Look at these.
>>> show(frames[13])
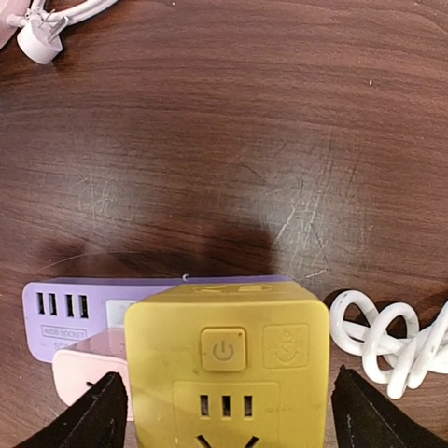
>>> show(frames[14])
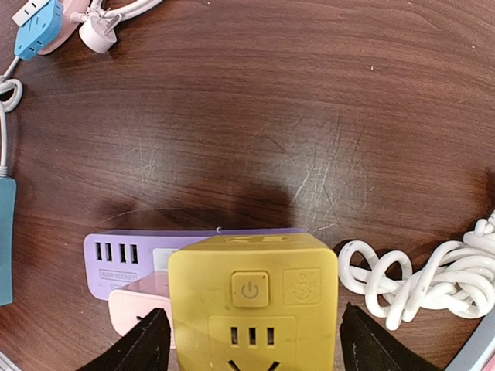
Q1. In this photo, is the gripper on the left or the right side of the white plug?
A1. right

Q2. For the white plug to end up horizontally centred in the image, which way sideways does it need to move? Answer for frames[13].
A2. right

